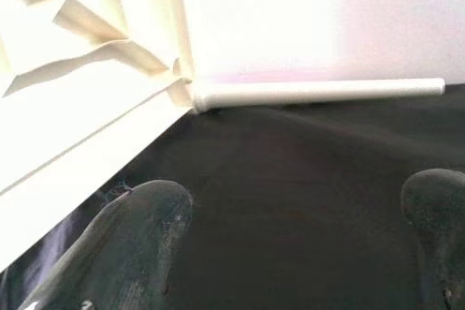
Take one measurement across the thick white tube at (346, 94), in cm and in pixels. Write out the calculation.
Actual size ≈ 36.0 cm
Opposite edges: (192, 97), (441, 93)
Size in pixels = √((441 − 192)² + (97 − 93)²) = 249 px
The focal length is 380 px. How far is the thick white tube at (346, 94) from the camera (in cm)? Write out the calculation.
Depth = focal length × actual size ÷ size in pixels = 380 × 36.0 ÷ 249 = 54.9 cm
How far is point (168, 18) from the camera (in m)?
0.505
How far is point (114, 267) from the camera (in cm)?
6.3
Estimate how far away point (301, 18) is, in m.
0.532
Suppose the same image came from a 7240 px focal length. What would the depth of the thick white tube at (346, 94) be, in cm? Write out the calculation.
Depth = focal length × actual size ÷ size in pixels = 7240 × 36.0 ÷ 249 = 1046.7 cm
